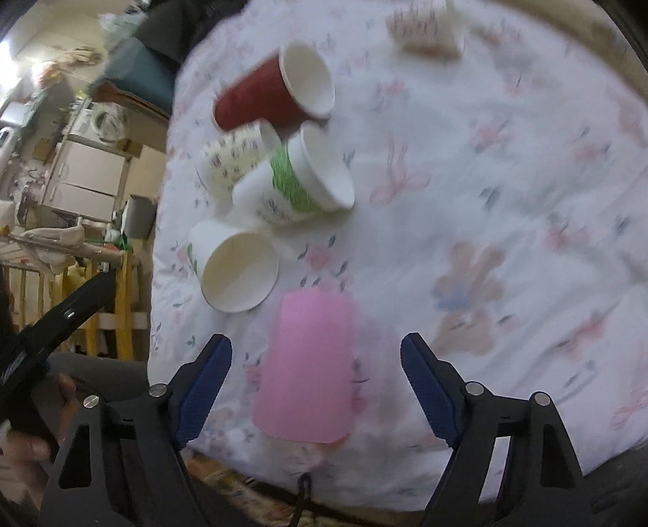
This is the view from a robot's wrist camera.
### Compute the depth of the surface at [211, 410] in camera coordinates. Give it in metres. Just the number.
0.236

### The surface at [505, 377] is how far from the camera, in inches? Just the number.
4.9

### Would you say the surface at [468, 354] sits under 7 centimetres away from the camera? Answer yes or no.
No.

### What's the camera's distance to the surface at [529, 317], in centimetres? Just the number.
12.9

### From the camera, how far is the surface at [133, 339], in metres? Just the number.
1.228

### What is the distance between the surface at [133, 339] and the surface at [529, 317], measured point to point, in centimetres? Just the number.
175.5

